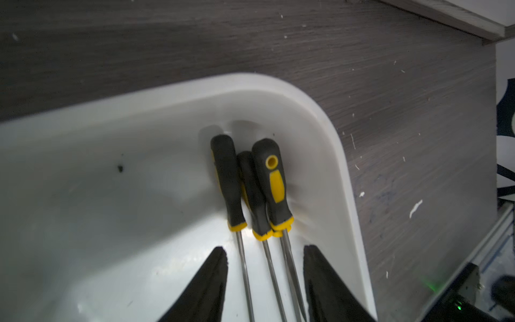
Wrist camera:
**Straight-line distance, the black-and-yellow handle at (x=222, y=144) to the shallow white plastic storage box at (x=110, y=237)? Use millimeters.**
About 77 millimeters, straight-line.

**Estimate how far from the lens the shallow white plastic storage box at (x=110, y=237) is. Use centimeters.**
It's 10 centimeters away.

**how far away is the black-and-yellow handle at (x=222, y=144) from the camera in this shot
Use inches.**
Looks like 4 inches.

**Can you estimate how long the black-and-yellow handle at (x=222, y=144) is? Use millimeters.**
close to 56 millimeters

